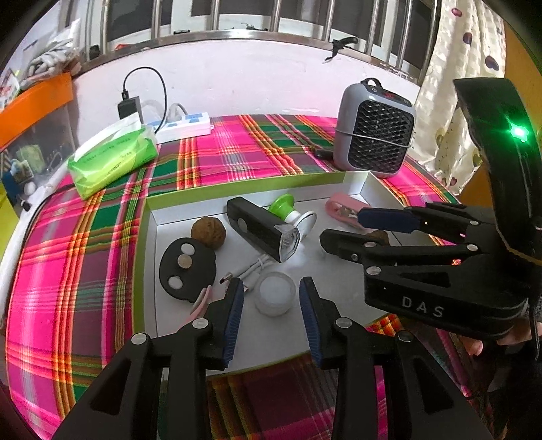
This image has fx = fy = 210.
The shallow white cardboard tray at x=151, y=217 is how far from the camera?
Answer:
16.4 centimeters
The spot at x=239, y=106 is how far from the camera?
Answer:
44.1 centimeters
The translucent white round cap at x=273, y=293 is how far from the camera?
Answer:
13.2 centimeters
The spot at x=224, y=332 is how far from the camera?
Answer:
7.5 centimeters
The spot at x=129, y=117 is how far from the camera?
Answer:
21.8 centimeters
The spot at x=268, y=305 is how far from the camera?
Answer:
13.0 centimeters
